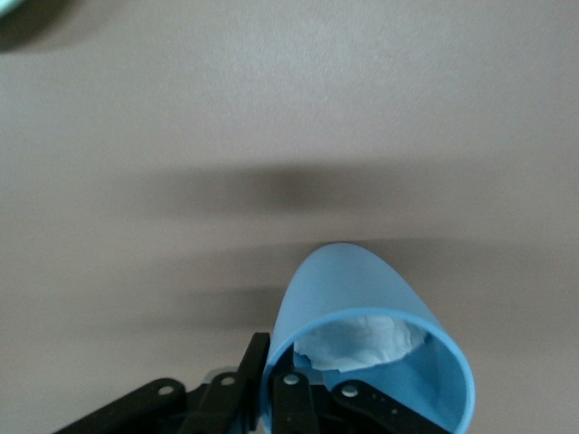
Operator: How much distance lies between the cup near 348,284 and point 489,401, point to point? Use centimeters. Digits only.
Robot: 18.4
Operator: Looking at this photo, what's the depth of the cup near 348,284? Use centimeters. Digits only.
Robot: 14.9
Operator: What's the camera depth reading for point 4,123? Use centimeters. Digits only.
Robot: 20.8
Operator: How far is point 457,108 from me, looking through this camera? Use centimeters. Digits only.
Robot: 19.4
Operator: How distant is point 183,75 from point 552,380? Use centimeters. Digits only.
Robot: 31.1
